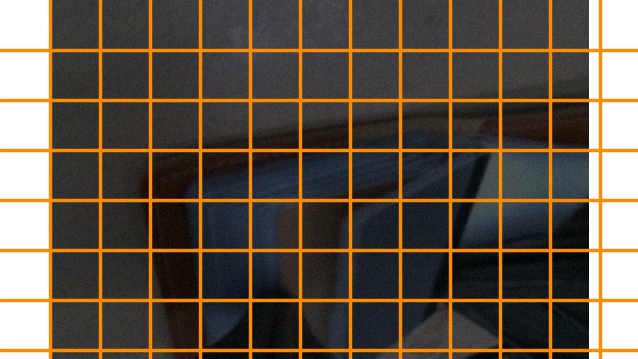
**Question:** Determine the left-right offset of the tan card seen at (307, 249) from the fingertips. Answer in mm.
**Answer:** right: 10 mm

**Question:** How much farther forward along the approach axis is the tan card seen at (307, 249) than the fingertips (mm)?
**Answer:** 6 mm

